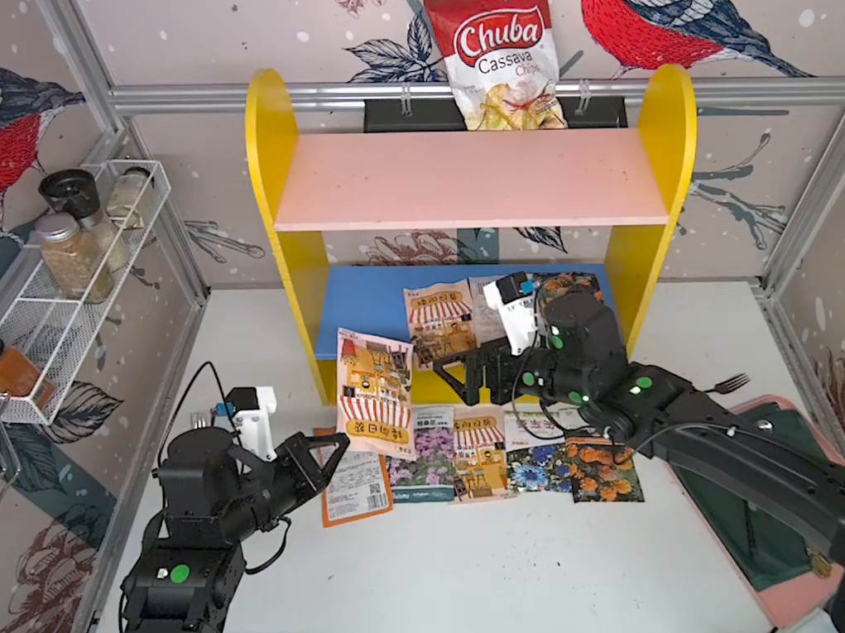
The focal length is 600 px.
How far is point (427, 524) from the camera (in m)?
0.920
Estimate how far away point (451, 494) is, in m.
0.938
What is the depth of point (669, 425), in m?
0.552
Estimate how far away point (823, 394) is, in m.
1.114
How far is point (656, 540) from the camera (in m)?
0.878
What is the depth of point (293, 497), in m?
0.643
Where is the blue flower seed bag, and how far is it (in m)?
(523, 476), 0.955 m
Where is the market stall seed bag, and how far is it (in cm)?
(480, 453), 98.6 cm
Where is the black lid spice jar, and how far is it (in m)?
(75, 192), 0.742 m
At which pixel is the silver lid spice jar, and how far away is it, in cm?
(69, 252), 72.2 cm
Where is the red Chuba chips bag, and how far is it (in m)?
(503, 66), 0.845 m
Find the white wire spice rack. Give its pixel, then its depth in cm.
(21, 365), 65.3 cm
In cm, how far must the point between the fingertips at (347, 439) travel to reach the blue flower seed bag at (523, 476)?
34.2
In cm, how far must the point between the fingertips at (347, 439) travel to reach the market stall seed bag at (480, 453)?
31.4
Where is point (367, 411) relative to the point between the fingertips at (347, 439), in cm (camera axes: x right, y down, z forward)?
2.0, -3.0, 3.4
